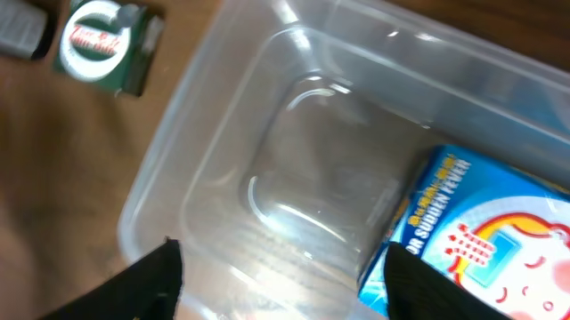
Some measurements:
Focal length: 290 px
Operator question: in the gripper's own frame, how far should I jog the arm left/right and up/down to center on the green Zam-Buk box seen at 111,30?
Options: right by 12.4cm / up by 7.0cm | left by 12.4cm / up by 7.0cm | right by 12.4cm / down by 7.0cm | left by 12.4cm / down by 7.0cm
left by 12.4cm / up by 7.0cm
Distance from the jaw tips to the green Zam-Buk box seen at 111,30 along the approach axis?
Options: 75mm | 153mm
153mm
